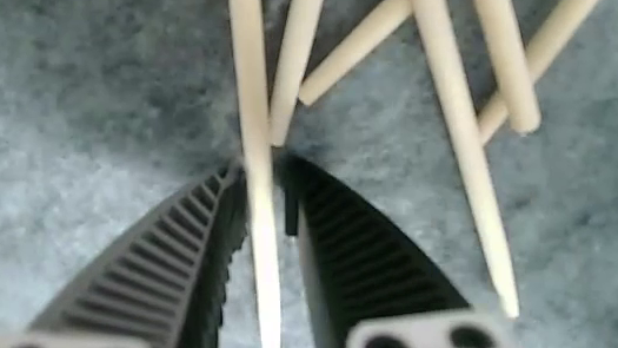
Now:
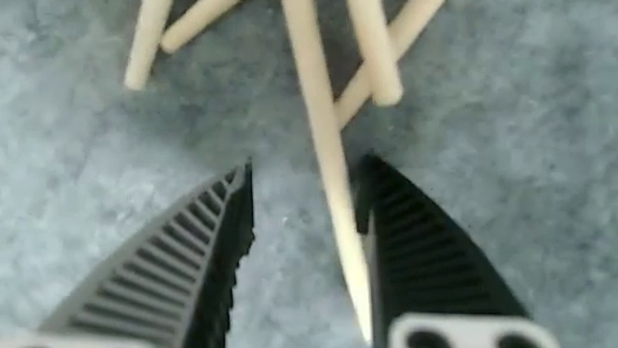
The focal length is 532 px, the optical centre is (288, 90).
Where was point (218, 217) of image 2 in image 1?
on the gripper
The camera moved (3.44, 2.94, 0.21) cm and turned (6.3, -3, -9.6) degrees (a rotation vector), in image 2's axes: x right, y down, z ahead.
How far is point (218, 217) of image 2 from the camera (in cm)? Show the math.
In image 1: it moves with the camera, so can't triangulate
Depth by eye ~ 10.2 cm
